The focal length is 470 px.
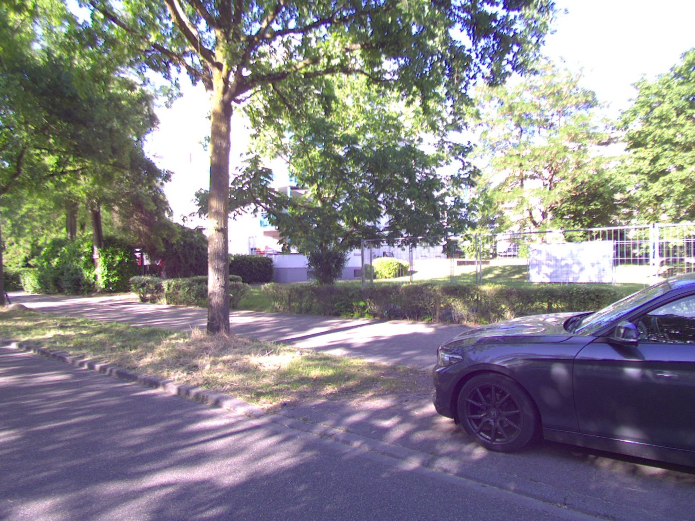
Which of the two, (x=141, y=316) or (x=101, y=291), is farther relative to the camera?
(x=101, y=291)

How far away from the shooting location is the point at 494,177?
26.8 m

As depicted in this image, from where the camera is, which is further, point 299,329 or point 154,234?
point 154,234

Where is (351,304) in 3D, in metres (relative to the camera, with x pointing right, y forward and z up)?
(0.09, 12.61, -1.13)

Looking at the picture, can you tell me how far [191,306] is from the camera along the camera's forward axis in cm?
1736

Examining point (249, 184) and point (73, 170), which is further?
point (73, 170)

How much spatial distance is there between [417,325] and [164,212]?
17.6 meters

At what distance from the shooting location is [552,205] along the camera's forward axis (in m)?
27.1

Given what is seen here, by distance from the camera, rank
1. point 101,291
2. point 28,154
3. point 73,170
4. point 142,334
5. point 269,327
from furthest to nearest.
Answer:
point 101,291 → point 73,170 → point 28,154 → point 269,327 → point 142,334

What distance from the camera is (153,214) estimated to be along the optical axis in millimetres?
23111

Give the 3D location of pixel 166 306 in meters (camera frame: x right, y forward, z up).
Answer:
(-6.82, 17.66, -1.69)

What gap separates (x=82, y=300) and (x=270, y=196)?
1236 cm

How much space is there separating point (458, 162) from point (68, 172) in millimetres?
14449

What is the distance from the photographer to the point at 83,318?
13886mm

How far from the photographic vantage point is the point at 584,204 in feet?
85.6

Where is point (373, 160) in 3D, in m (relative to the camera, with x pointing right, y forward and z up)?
(0.78, 14.31, 2.93)

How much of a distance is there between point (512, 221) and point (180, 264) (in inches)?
741

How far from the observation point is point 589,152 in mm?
21741

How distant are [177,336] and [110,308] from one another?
949cm

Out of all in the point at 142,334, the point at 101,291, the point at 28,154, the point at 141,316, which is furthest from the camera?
the point at 101,291

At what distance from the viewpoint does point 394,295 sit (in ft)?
37.7

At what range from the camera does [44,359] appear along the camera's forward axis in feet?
27.6

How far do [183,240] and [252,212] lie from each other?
8.05 meters
